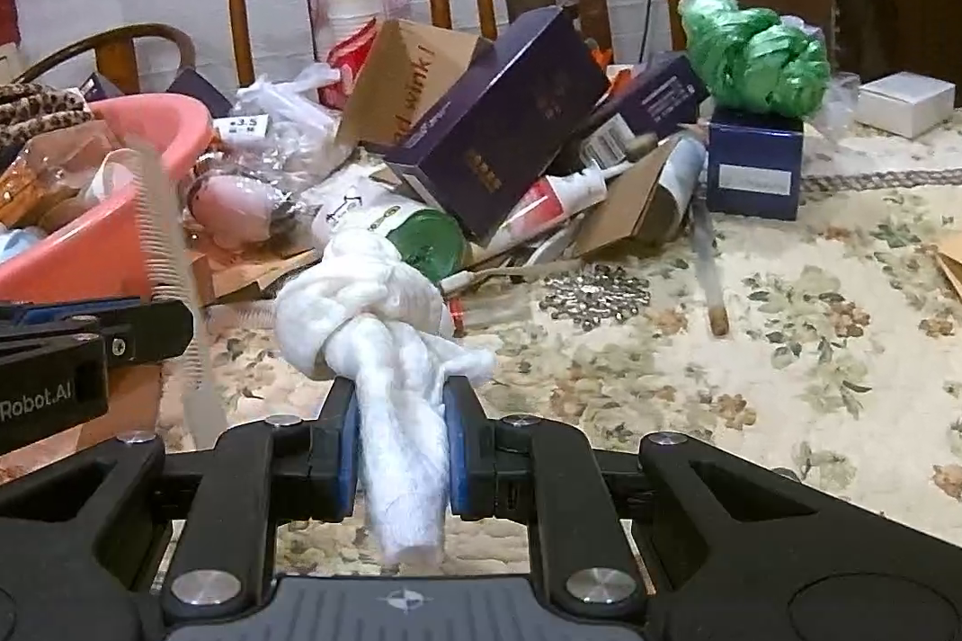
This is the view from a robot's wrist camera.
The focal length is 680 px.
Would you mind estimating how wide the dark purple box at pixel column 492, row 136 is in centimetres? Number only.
6.8
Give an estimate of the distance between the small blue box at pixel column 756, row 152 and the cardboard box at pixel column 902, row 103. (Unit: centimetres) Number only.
21.9
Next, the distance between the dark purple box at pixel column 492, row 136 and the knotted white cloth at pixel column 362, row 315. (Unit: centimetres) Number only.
23.1
